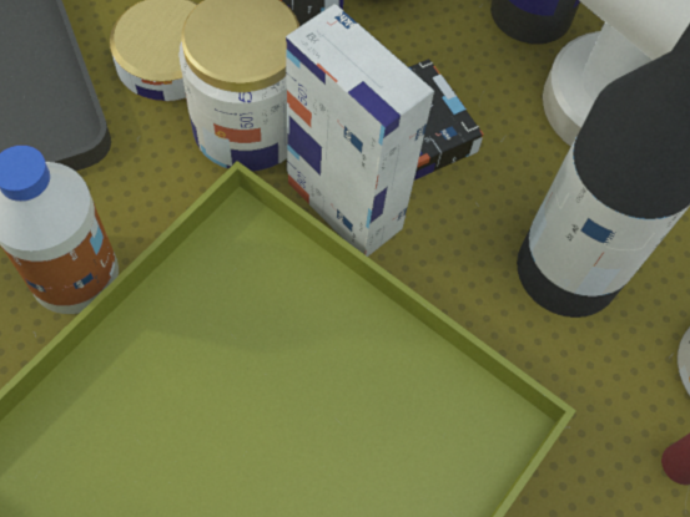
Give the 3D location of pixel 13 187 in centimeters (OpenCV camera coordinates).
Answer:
(-18.7, -4.0, 49.5)

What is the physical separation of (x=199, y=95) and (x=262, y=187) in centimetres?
8.3

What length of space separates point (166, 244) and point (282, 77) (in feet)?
0.474

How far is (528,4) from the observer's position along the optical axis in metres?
0.697

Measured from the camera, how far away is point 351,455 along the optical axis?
1.916 ft

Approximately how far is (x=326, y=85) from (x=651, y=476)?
333mm

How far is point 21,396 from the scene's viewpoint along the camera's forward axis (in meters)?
0.585

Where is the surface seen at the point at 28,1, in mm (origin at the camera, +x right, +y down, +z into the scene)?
(-268, -217, 734)

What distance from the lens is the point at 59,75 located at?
0.703 meters

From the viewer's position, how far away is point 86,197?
54.3 centimetres

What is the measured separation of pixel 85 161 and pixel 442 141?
0.885ft

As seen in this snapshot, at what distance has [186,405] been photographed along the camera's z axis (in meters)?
0.592

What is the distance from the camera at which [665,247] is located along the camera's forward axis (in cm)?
66.5

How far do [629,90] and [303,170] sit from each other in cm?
24.6

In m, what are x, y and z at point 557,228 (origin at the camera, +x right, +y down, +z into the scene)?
(0.134, -0.019, 0.561)

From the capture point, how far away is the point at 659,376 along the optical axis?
0.621 metres

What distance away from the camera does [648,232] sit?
1.698 ft
